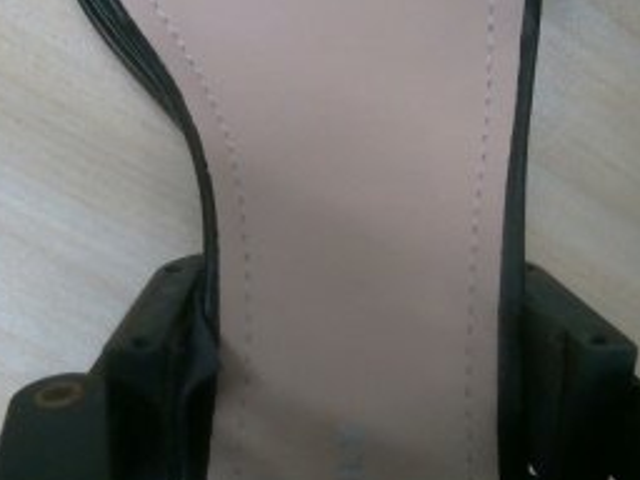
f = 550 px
> How far into the scene is the point at 561,353, counting from the camera? Answer in a sentence.
Relative to the camera, the point at 561,353 sits at a depth of 7.3 centimetres.
> How far does the camera sit from the point at 91,393? Answer in a sentence.
The distance from the camera to the point at 91,393 is 6.2 centimetres.
> i need the depth for the point at 463,216
Answer in a sentence.
The point at 463,216 is at a depth of 8.1 centimetres.
> Tell me how far into the scene the point at 436,393 sits, measured from the camera. Answer in a sentence.
The point at 436,393 has a depth from the camera of 7.8 centimetres.
> In this picture, how far from the camera is the point at 393,208? Answer in a sentence.
Looking through the camera, the point at 393,208 is about 8.0 centimetres away.
> How far back from the lens is the point at 168,368? Answer in a sentence.
The estimated depth of the point at 168,368 from the camera is 6.8 centimetres.
